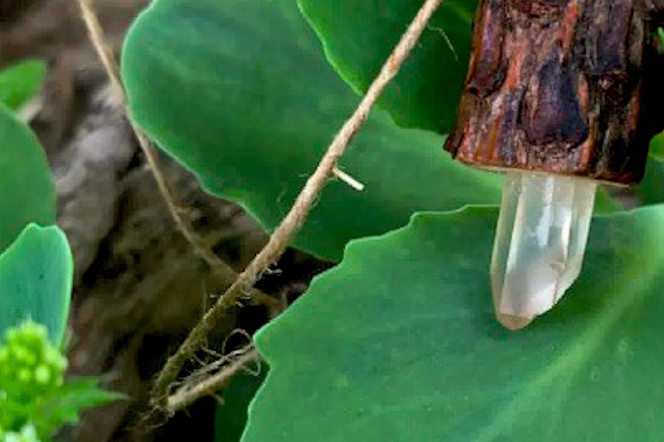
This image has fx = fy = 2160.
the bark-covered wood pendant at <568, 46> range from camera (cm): 27
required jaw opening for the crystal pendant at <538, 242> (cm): 1
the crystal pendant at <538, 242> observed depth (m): 0.27
